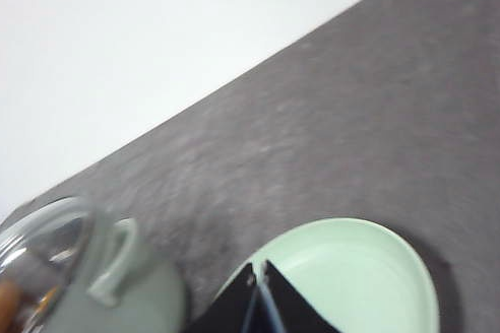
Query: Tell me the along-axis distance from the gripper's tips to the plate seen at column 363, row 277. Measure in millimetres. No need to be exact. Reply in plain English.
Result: Around 184 mm forward.
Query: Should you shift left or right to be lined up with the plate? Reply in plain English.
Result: Confirmed: right.
